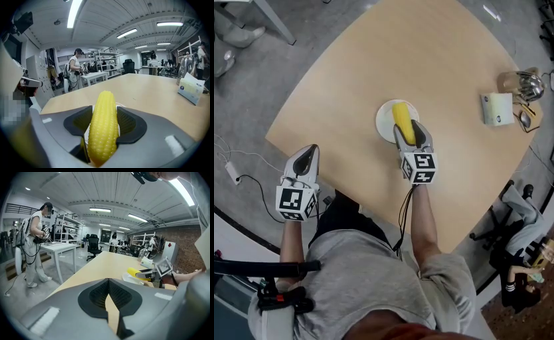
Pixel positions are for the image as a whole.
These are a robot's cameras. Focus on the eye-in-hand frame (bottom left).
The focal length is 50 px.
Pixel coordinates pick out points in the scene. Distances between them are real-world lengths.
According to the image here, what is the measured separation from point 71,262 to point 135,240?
469.6 cm

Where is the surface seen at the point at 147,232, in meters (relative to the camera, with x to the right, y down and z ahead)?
(3.524, -1.954, 3.326)

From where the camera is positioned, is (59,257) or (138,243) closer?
(59,257)

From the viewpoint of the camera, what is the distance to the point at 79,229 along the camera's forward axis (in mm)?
3173

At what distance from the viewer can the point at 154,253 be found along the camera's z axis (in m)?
2.567

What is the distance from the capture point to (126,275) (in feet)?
1.093

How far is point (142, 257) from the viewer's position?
0.660 metres

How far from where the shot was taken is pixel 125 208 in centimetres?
182.4

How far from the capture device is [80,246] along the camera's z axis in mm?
4064

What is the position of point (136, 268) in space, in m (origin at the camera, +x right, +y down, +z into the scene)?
(0.324, 0.131, 0.485)

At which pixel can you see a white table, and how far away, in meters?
[58, 246], 0.717 meters

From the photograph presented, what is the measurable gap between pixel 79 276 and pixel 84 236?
577.2 cm

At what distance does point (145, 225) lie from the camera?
2810mm

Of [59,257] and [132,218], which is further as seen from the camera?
[132,218]

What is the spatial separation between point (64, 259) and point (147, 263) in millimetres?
2584

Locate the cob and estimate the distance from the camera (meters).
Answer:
(132, 271), 0.295 meters

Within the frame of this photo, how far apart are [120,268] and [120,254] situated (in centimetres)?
50.3

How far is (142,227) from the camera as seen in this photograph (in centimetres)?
324.3

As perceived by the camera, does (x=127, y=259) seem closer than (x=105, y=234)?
Yes
